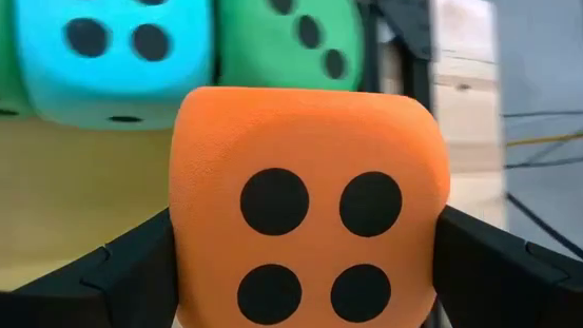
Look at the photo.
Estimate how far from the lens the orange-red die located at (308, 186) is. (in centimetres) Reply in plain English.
Looks like 8.7 centimetres.
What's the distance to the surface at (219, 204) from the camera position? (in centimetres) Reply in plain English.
It's roughly 8.4 centimetres from the lens.
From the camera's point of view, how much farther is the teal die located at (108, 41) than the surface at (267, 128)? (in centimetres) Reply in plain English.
6.1 centimetres farther.
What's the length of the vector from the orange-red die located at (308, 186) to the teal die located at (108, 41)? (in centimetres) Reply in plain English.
~11.6 centimetres
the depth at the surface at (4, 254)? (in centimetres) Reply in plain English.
It's 18.8 centimetres away.
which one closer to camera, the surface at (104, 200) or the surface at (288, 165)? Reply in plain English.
The surface at (288, 165) is closer to the camera.
